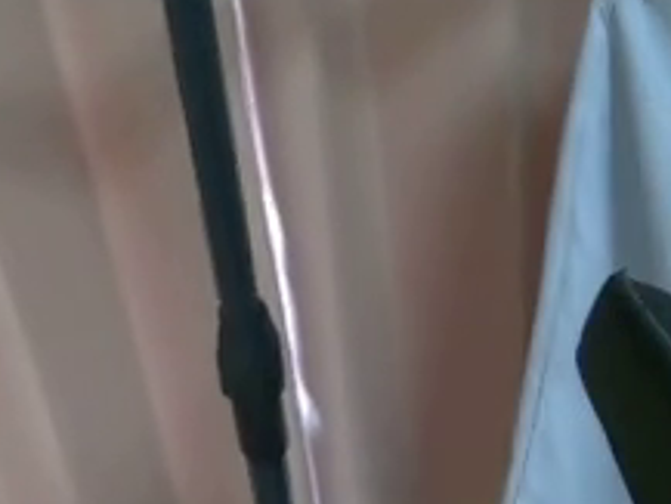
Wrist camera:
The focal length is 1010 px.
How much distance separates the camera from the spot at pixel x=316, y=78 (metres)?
0.744 m

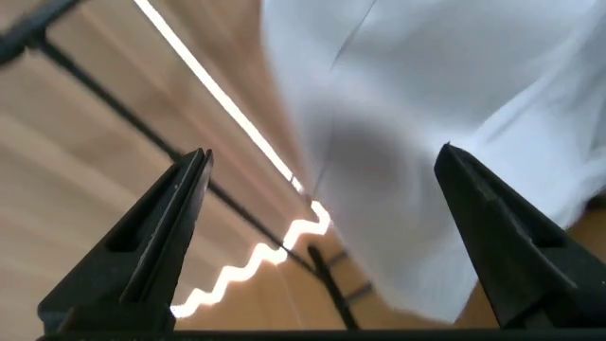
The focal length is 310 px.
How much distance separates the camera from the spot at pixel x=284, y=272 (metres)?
1.260 m

